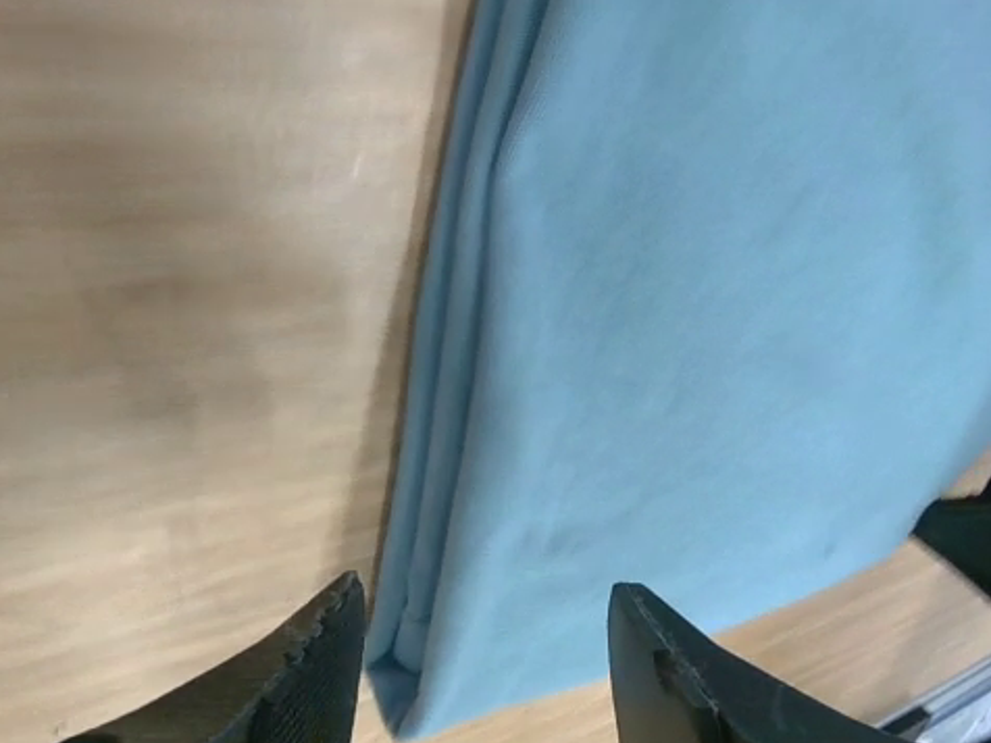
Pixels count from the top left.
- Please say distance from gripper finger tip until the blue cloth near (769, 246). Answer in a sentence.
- The gap between the jaw tips and the blue cloth near (769, 246) is about 0.109 metres.
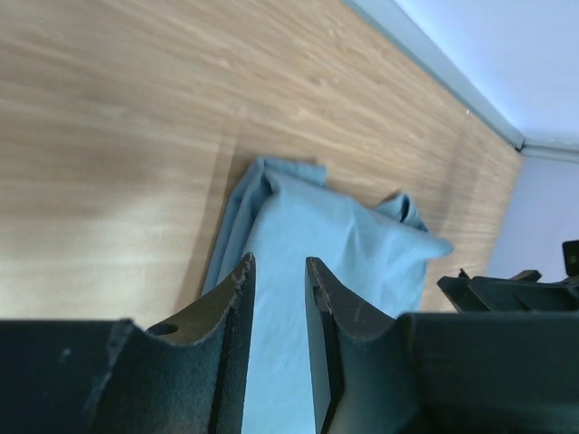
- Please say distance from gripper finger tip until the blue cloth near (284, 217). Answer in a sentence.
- The gap between the jaw tips and the blue cloth near (284, 217) is about 0.057 metres.
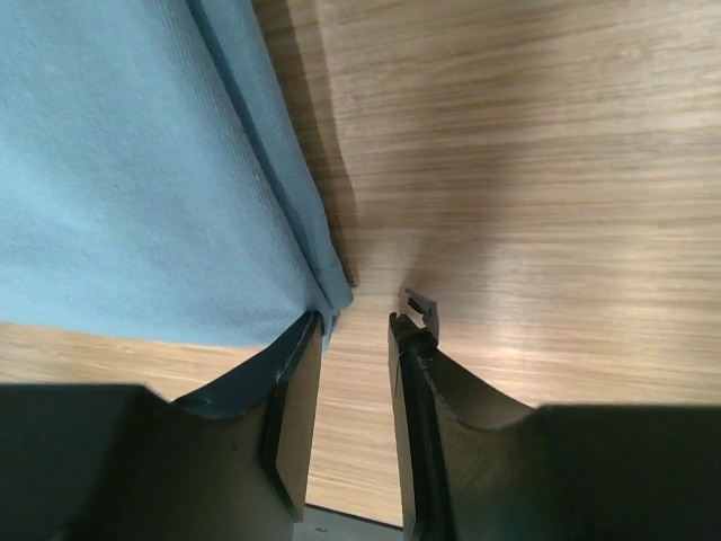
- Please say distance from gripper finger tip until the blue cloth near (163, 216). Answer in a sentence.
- The gap between the jaw tips and the blue cloth near (163, 216) is about 0.068 metres.
